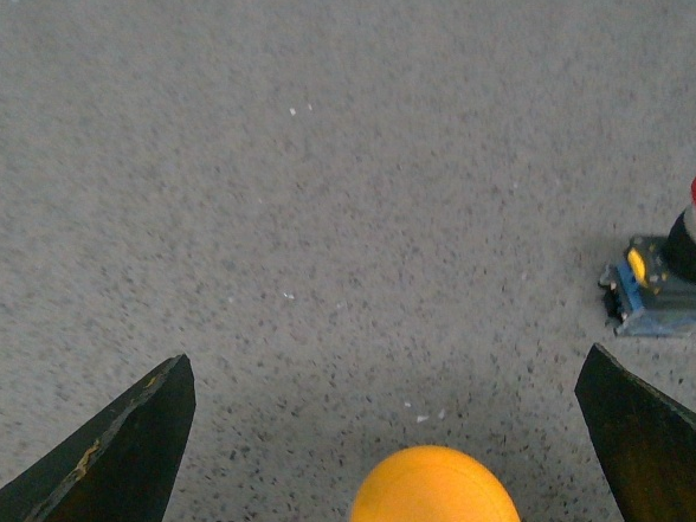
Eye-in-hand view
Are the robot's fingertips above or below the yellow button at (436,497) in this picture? above
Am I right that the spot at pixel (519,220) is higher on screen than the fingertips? yes
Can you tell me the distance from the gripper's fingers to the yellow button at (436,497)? 0.032 m
